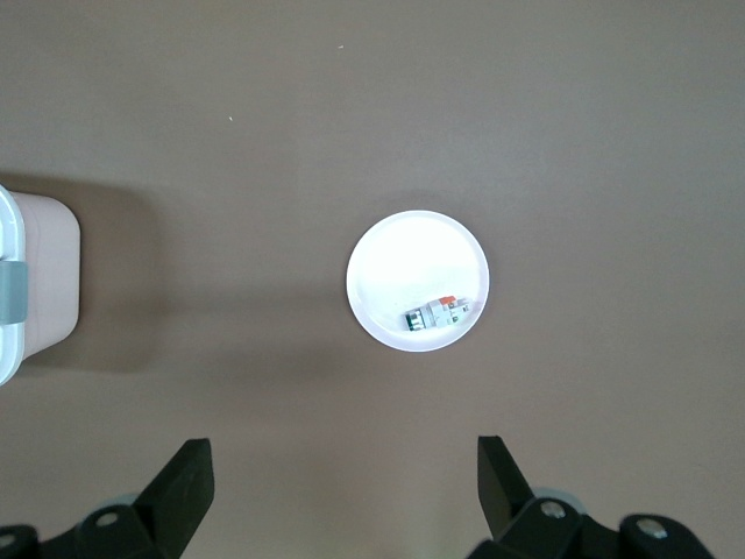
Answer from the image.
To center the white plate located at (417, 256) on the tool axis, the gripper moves 0.07m to the right and 0.04m up.
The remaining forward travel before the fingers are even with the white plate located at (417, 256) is 0.43m.
